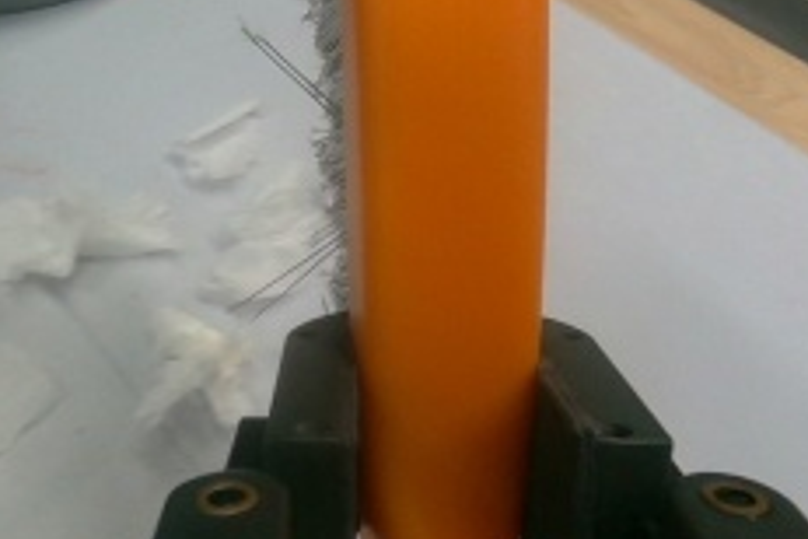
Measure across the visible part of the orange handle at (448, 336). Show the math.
Real span ≈ 2.1 cm
Endpoints: (355, 336), (536, 336)
Span in pixels = 536 - 355 = 181 px
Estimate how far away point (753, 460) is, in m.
0.250
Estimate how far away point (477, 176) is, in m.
0.084
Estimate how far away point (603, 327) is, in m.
0.277
